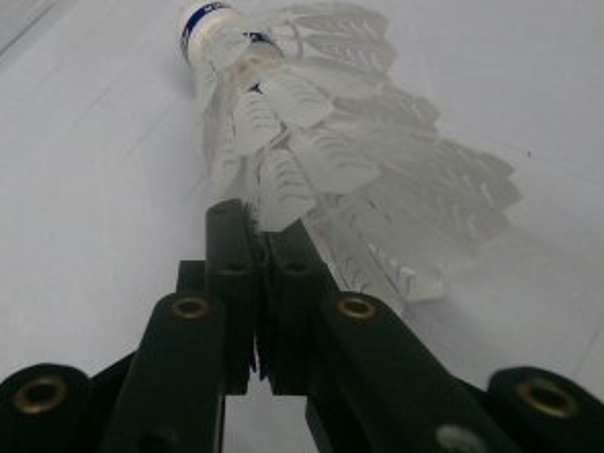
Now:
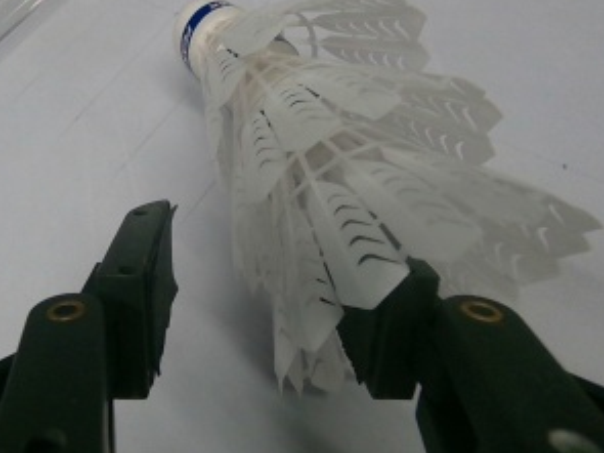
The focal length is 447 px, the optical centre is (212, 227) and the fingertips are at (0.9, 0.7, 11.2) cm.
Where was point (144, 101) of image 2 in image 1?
[151, 92]
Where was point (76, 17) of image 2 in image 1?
[91, 12]
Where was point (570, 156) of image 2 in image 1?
[534, 145]
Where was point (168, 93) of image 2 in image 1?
[172, 85]
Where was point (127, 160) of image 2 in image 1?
[135, 146]
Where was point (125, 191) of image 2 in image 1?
[133, 175]
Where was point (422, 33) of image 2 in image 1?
[387, 33]
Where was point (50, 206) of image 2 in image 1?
[66, 188]
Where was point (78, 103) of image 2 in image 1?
[92, 93]
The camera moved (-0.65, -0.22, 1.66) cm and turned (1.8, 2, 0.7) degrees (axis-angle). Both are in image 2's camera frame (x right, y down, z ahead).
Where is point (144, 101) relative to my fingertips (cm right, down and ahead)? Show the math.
Same point in image 1: (151, 92)
Lens distortion: small
Corrected for the turn = (151, 92) rotated by (-1.8, -2, -0.7) degrees = (134, 107)
Parallax in x = 134 - 144 = -10 px
Pixels from centre = 134 - 212 = -78 px
Depth = (focal length * move right - pixels from centre * move ahead) / parallax = (447 * (-0.65) - (-78) * 1.66) / (-10) = (-290.55 - (-129.48)) / (-10) = -161.07 / (-10) = 16.1 cm
Right of the camera = (x - centre x) * depth / focal length = (144 - 212) * 16.1 / 447 = -2.4 cm
Down from the camera = (y - centre y) * depth / focal length = (101 - 227) * 16.1 / 447 = -4.5 cm
From the fingertips = (right, down, depth) - fingertips = (-2.4, -4.5, 16.1) - (0.9, 0.7, 11.2) = (-3.3, -5.2, 4.9) cm
Would the fingertips close on that exact spot? no
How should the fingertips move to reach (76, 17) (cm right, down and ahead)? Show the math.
Same point in image 1: (91, 12)
Lens distortion: small
Corrected for the turn = (91, 12) rotated by (-1.8, -2, -0.7) degrees = (73, 29)
Parallax in y = 29 - 17 = 12 px
Pixels from centre = 29 - 227 = -198 px
Depth = (focal length * move down - pixels from centre * move ahead) / parallax = (447 * (-0.22) - (-198) * 1.66) / 12 = (-98.34 - (-328.68)) / 12 = 230.34 / 12 = 19.2 cm
Right of the camera = (x - centre x) * depth / focal length = (76 - 212) * 19.2 / 447 = -5.8 cm
Down from the camera = (y - centre y) * depth / focal length = (17 - 227) * 19.2 / 447 = -9.0 cm
From the fingertips = (right, down, depth) - fingertips = (-5.8, -9.0, 19.2) - (0.9, 0.7, 11.2) = (-6.7, -9.7, 8.0) cm
Would the fingertips close on that exact spot? no
